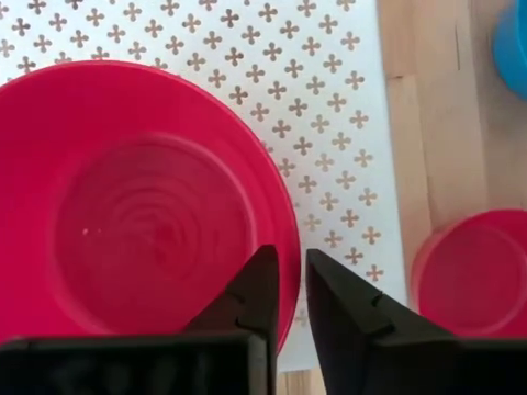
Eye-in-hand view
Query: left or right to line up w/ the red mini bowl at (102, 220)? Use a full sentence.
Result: To line up with the red mini bowl at (102, 220), the gripper must shift left.
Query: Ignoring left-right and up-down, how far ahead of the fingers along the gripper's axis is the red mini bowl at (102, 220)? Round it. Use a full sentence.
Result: Along the tool axis, the red mini bowl at (102, 220) sits beyond the tool tip by 4 cm.
